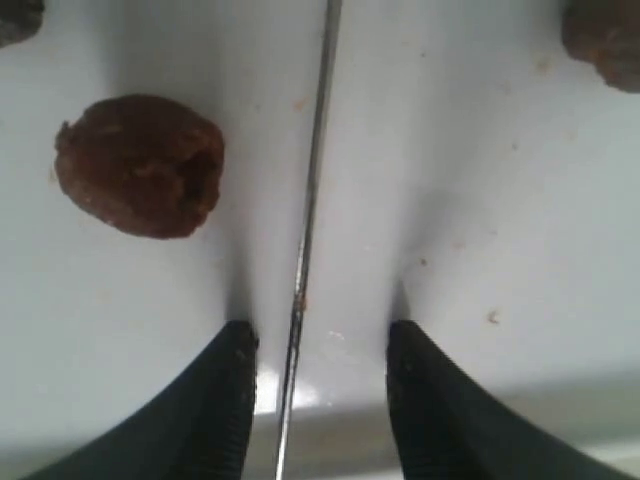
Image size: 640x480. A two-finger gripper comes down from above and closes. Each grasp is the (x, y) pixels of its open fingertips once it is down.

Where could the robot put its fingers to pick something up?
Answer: [[51, 57], [245, 251]]

